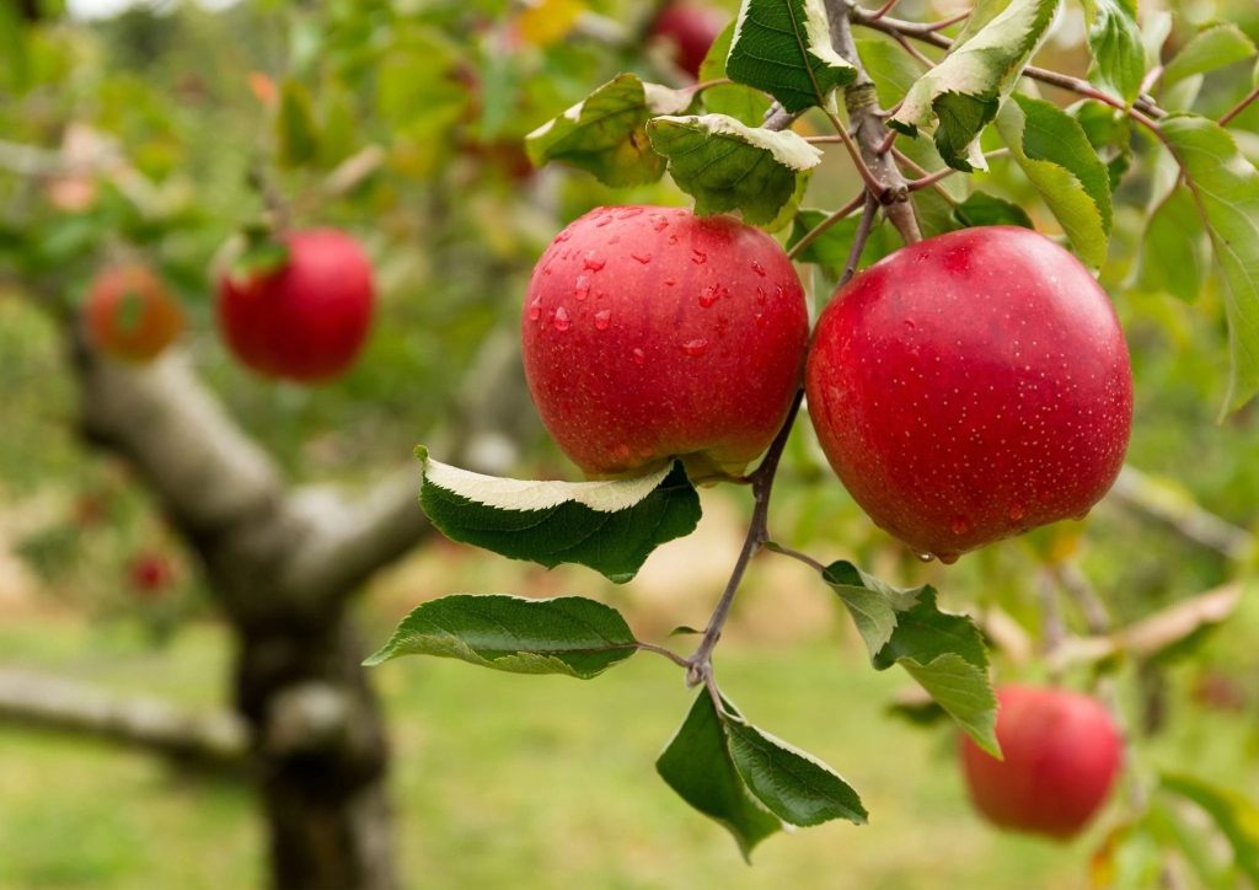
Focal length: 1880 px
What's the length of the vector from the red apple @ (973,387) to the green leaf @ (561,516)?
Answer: 10.4 cm
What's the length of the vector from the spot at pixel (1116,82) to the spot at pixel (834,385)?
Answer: 11.1 cm
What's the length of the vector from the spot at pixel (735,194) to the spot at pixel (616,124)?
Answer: 6.7 cm
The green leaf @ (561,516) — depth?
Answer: 45.9 cm
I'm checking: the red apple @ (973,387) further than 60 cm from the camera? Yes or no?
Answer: no
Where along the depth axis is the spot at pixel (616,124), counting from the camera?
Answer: 51.5 cm
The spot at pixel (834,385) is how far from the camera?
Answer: 46.2 cm
